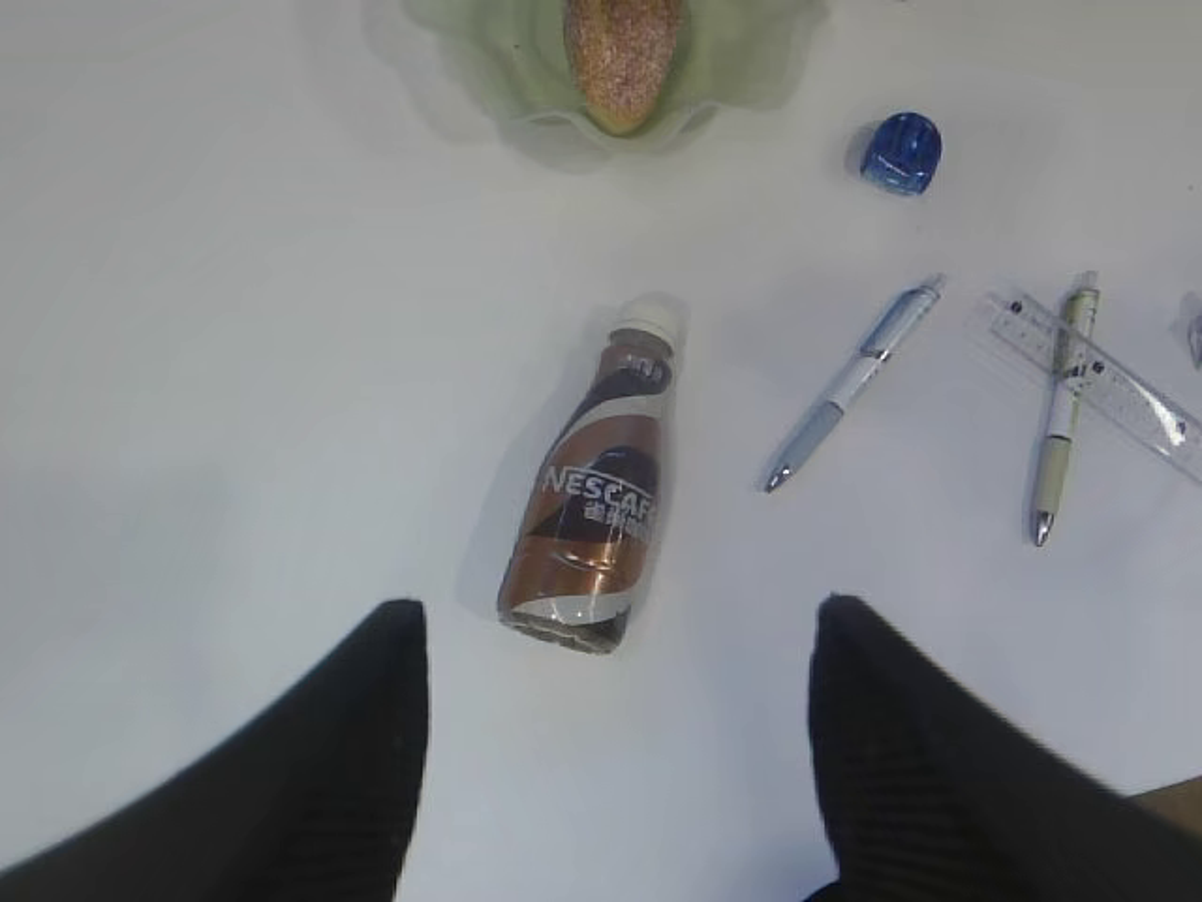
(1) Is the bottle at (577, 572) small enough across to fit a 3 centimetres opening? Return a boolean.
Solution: False
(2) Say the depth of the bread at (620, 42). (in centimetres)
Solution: Approx. 45.9 centimetres.
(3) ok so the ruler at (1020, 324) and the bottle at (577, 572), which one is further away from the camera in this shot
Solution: The ruler.
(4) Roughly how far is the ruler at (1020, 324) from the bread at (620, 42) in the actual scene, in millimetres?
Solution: Approx. 248 millimetres.
